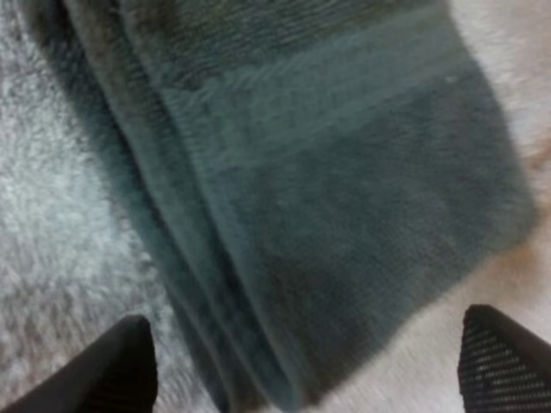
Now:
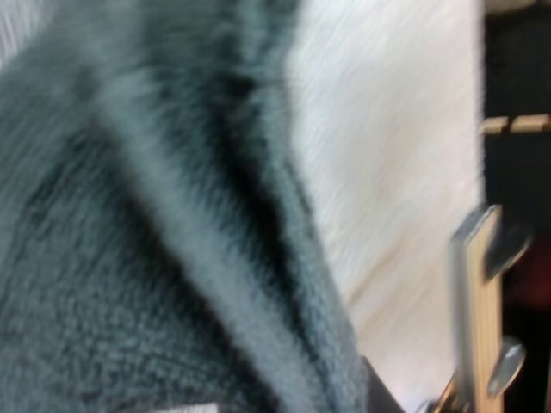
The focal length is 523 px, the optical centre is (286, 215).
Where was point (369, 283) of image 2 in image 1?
out of view
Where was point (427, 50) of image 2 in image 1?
out of view
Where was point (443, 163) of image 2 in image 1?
out of view
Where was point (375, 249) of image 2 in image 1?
out of view
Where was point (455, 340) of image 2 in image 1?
out of view
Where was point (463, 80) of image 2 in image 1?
out of view
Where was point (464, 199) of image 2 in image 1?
out of view
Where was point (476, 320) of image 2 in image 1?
out of view
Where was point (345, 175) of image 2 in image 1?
[524, 34]
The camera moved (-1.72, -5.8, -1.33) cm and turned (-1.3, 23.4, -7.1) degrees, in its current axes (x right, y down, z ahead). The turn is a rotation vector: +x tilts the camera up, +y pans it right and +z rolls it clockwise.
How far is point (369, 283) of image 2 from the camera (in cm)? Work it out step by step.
Match in image 1: out of view, so can't triangulate
Depth by eye ≈ 31.3 cm
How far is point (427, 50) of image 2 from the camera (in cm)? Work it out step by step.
Match in image 1: out of view, so can't triangulate
Depth by eye ≈ 33.7 cm
